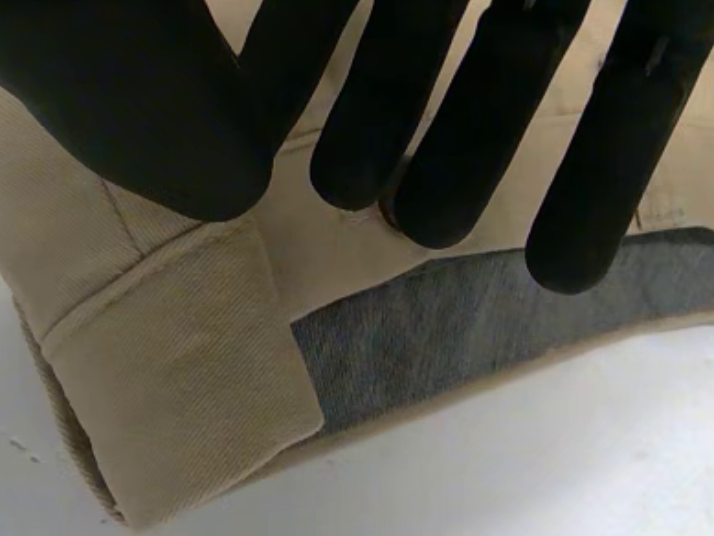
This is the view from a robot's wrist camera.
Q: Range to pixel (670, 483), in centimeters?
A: Roughly 20.8 centimeters from the viewpoint.
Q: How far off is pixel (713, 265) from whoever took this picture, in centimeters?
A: Looks like 23.6 centimeters.
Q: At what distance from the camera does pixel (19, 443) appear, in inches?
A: I'd say 5.9 inches.
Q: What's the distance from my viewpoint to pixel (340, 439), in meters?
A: About 0.173 meters from the camera.
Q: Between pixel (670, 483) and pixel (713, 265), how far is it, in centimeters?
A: That's roughly 7.3 centimeters.
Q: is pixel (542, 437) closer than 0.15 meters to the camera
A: No.
